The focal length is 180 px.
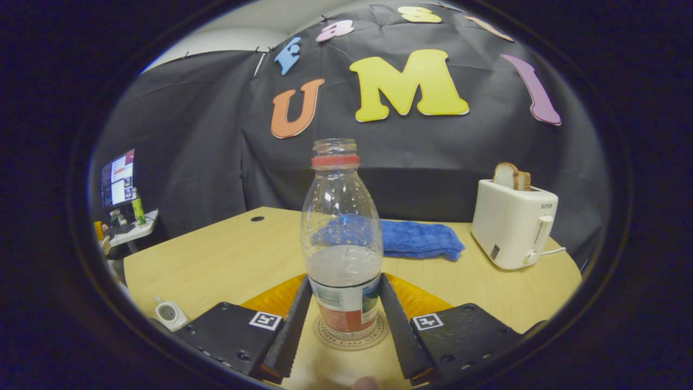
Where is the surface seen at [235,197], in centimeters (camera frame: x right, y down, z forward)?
(-65.4, -0.8, 86.1)

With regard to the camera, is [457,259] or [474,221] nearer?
[457,259]

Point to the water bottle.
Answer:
(342, 254)

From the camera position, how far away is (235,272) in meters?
0.277

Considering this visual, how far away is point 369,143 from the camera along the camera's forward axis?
504 mm

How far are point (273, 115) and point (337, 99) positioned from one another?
0.379 meters

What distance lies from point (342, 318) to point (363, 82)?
0.675m

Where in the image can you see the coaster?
[352, 344]

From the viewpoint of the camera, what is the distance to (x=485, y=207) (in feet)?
0.977

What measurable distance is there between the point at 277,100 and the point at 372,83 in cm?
51.9

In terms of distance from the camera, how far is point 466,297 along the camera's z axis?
18.2cm

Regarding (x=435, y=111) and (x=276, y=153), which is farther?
(x=276, y=153)

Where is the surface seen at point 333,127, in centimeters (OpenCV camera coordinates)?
(-4.9, -28.4, 55.9)

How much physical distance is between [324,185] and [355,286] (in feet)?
0.255

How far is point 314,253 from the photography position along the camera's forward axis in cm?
10.3

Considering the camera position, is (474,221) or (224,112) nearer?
(474,221)

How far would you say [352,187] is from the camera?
105 mm

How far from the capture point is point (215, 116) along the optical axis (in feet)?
2.247

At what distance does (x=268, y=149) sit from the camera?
0.730m
